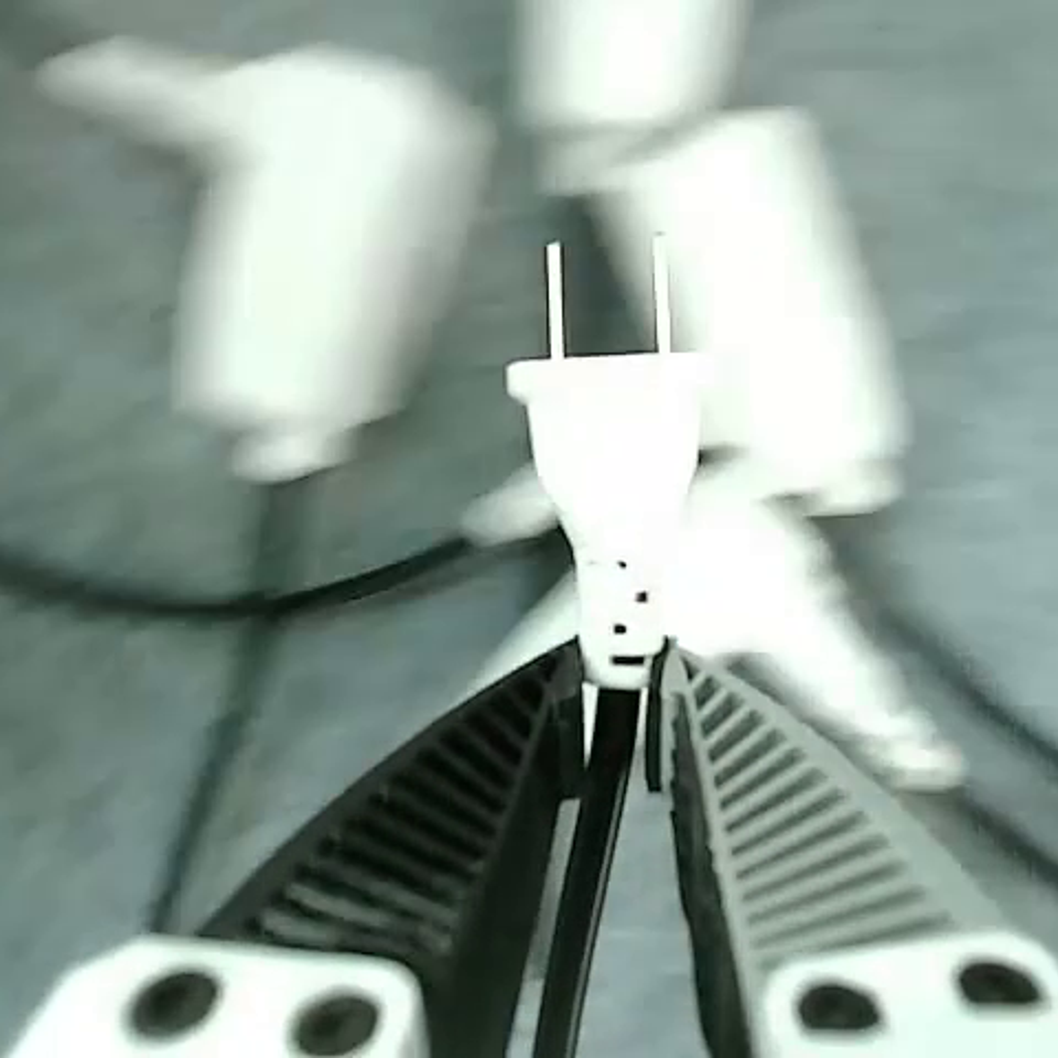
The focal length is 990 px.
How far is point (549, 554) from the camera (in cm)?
16.4
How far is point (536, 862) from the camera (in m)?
0.11
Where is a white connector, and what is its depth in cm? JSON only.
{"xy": [616, 419], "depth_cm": 11.4}
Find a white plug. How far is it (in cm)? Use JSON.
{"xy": [347, 164], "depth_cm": 13.0}
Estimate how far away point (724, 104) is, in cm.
15.0
